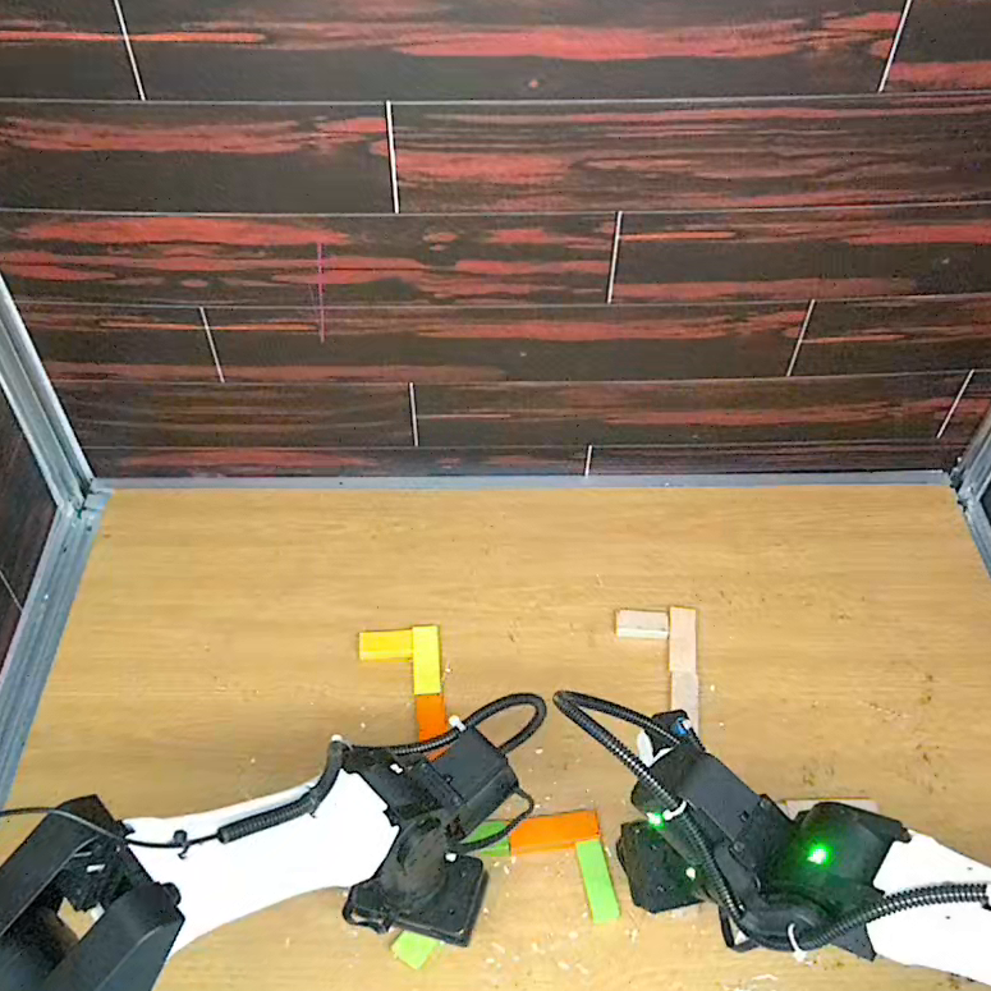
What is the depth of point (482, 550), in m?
1.148
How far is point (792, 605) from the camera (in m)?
1.093
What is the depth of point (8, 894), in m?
0.464
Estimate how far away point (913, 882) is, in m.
0.534
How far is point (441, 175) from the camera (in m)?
0.915
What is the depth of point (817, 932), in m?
0.551
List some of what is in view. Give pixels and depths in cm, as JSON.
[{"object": "short yellow block", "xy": [379, 647], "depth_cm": 103.5}]
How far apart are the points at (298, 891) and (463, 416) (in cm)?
71.9
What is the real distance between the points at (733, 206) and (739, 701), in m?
0.515
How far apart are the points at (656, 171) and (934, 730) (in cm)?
64.2
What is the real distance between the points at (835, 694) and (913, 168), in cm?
53.8
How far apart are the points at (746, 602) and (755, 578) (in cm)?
4.3
